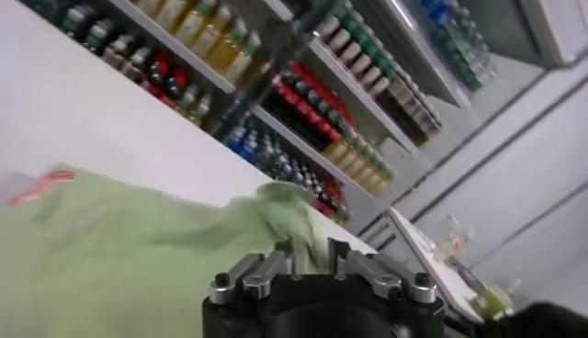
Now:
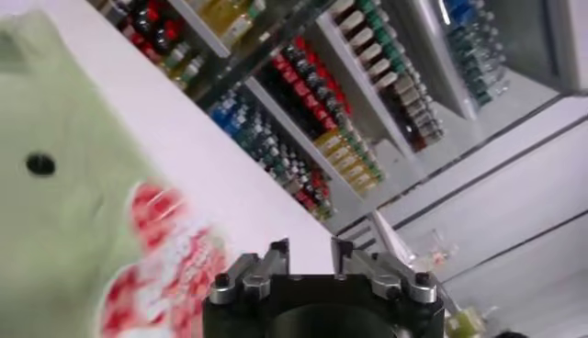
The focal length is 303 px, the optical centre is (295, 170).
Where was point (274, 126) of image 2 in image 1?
[283, 145]
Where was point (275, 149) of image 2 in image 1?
[287, 165]
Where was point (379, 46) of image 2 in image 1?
[368, 57]
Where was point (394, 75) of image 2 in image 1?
[386, 80]
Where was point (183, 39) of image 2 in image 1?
[191, 82]
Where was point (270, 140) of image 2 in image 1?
[282, 158]
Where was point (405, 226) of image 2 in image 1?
[422, 217]
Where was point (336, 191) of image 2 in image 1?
[350, 195]
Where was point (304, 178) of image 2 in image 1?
[318, 188]
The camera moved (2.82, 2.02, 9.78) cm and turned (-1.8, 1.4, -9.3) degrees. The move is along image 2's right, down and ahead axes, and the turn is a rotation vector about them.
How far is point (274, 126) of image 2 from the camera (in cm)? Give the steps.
In image 1: (283, 145)
Lens distortion: small
Corrected for the turn = (283, 145) rotated by (1.8, -1.4, 9.3) degrees = (281, 133)
Shift in x = 281 - 274 = 7 px, too small to triangulate
Depth by eye: about 156.0 cm
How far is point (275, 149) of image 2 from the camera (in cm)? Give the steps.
In image 1: (287, 165)
Lens distortion: small
Corrected for the turn = (287, 165) rotated by (1.8, -1.4, 9.3) degrees = (281, 154)
Shift in x = 281 - 275 = 6 px, too small to triangulate
Depth by eye: about 140.3 cm
